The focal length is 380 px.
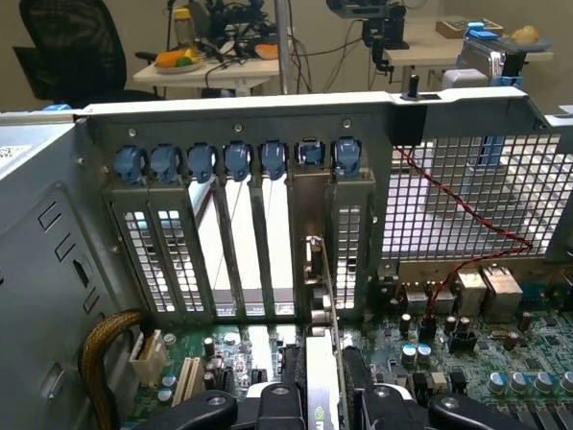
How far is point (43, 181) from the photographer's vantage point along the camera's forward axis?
0.166 m

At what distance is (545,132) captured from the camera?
191 millimetres

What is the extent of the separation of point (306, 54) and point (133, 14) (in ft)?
4.309

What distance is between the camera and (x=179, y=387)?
0.211 m

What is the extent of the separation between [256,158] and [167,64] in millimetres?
1504

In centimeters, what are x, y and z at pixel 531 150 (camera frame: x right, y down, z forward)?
(13.6, -3.6, 20.7)

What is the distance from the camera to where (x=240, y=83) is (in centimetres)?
150.7

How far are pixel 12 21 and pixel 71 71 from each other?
4.298 ft

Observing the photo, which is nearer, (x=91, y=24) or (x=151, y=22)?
(x=91, y=24)

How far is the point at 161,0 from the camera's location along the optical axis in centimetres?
267.9

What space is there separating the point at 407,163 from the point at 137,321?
0.539ft

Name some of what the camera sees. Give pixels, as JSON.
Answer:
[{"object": "gpu", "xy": [320, 367]}]

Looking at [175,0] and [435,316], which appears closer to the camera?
[435,316]

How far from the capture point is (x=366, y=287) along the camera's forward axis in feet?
0.807

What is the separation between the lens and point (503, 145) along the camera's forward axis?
0.666 ft

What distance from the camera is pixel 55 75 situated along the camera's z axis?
2.207 meters

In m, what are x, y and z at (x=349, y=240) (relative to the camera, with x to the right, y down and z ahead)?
(0.037, 0.015, 0.222)

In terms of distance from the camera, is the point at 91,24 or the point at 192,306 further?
the point at 91,24
